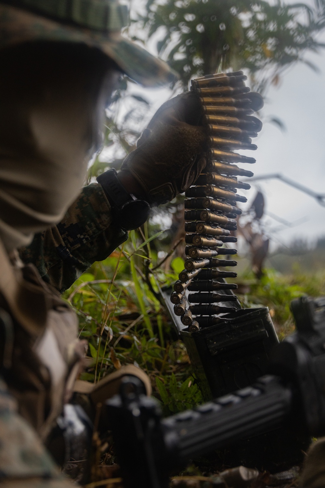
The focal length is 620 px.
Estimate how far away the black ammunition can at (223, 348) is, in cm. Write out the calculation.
Endpoints: (192, 366), (276, 335)
Actual span ≈ 9.8 cm
Apparent span = √((276 − 192)² + (366 − 335)²) = 90 px
Distance = focal length × actual span ÷ apparent span = 620 × 9.8 ÷ 90 = 67.5 cm
